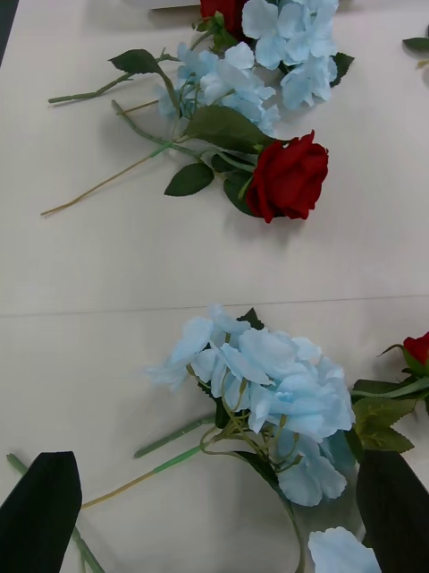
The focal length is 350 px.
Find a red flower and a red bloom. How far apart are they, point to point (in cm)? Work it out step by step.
Red flower: at (294, 180), depth ≈ 31.3 cm
Red bloom: at (232, 12), depth ≈ 38.7 cm
Difference in the image plane ≈ 21.6 cm
Depth difference = 38.7 - 31.3 = 7.4 cm
Total distance = sqrt(difference in the image plane^2 + depth difference^2) = sqrt(21.6^2 + 7.4^2) = 22.8 cm
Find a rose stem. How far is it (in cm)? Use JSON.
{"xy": [85, 551], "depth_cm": 27.3}
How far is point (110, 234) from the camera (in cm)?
38.3
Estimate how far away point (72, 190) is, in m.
0.410
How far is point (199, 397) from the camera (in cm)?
31.2
